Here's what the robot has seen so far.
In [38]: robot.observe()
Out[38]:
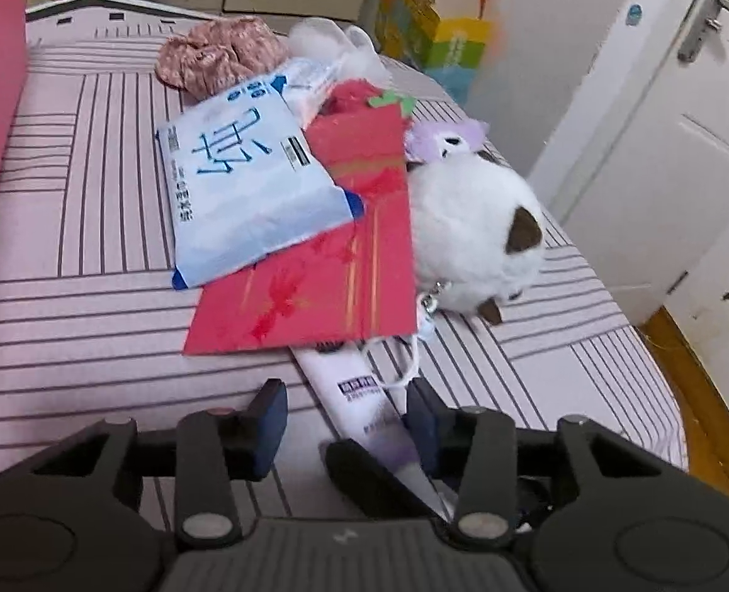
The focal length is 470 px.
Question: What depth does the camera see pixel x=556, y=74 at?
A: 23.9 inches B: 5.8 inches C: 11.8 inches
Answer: A

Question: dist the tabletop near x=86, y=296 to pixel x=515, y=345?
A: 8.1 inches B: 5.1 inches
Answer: A

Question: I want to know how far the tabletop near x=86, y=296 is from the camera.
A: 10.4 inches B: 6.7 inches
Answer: B

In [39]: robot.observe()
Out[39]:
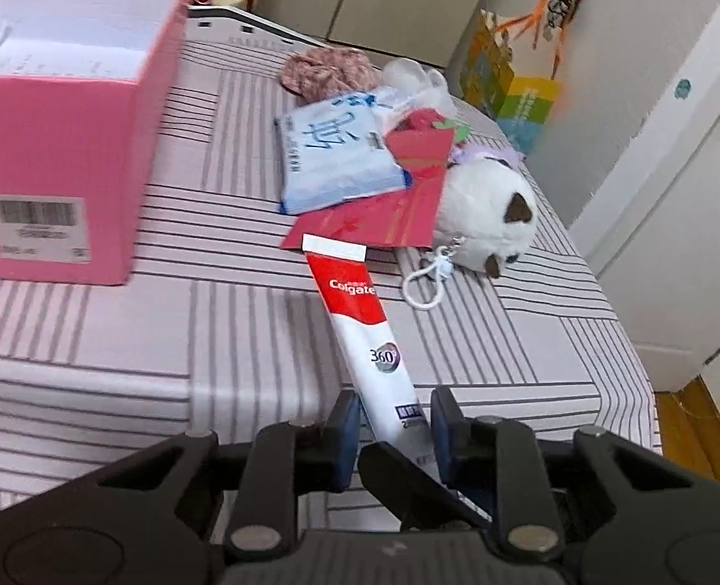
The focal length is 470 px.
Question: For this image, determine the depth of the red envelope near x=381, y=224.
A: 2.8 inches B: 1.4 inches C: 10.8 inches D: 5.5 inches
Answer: C

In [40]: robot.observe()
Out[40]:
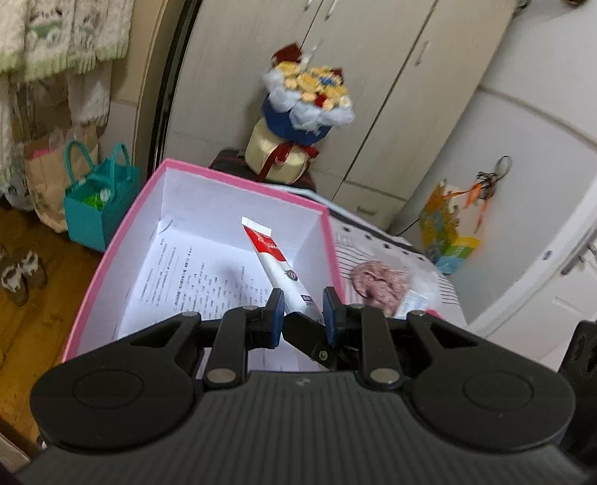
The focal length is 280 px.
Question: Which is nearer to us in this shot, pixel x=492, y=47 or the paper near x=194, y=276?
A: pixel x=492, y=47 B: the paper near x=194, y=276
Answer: B

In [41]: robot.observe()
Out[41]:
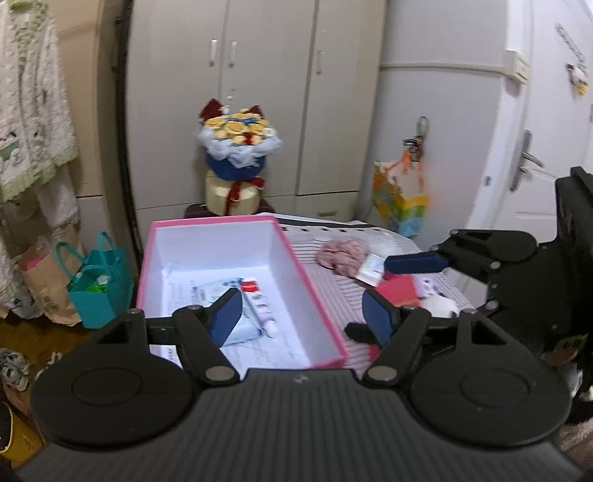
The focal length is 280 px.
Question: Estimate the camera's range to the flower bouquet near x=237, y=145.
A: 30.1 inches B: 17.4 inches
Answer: A

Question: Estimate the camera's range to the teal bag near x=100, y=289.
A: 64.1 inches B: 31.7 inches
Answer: B

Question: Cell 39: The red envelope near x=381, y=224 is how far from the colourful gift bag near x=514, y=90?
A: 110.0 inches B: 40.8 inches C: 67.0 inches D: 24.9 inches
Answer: D

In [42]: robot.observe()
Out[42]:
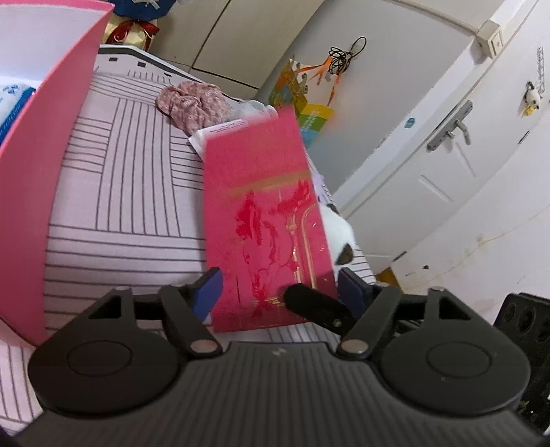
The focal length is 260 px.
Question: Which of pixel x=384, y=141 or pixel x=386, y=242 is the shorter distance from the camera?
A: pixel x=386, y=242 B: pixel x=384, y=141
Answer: B

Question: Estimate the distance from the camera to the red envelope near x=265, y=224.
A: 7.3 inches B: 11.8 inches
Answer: A

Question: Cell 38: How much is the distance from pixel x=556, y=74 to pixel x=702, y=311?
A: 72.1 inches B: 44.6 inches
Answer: B

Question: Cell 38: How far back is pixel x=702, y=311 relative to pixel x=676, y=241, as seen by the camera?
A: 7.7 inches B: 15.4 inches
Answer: A

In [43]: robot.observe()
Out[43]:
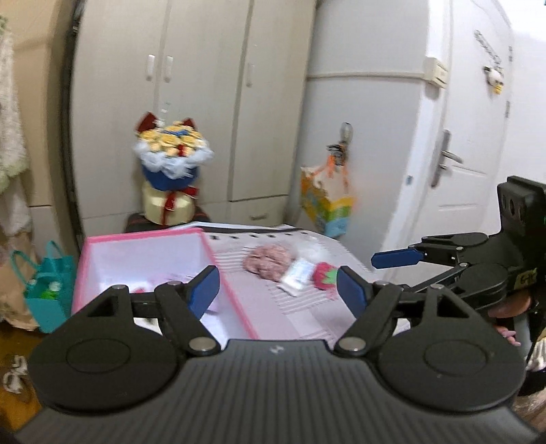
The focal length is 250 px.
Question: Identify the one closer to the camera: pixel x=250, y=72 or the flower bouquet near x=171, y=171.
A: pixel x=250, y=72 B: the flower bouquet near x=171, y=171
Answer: B

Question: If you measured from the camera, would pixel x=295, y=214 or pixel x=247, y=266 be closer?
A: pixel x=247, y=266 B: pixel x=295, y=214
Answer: A

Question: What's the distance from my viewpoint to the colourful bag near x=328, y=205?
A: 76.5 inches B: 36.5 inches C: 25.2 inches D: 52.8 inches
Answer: B

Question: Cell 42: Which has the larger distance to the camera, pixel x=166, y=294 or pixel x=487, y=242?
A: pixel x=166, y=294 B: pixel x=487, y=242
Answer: B

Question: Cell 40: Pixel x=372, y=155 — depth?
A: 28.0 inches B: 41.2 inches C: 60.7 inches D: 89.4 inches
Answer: B

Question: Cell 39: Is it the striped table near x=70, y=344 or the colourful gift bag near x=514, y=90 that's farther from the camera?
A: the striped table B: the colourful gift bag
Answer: B

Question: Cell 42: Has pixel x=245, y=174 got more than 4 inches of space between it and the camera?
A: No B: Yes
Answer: B

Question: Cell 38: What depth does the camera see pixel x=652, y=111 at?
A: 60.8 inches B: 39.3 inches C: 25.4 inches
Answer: C

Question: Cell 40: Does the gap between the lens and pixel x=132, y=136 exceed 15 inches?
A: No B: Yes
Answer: B

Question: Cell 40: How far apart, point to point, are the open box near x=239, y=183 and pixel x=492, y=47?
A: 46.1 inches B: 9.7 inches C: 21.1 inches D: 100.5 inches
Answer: A

